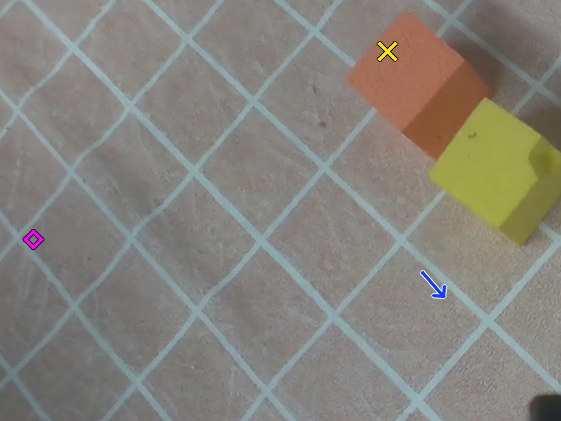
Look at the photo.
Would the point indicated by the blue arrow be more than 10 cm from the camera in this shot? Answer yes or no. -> yes
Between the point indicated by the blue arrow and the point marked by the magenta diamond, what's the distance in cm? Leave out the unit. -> 21
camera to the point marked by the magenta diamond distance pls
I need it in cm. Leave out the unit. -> 46
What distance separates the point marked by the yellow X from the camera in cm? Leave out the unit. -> 35
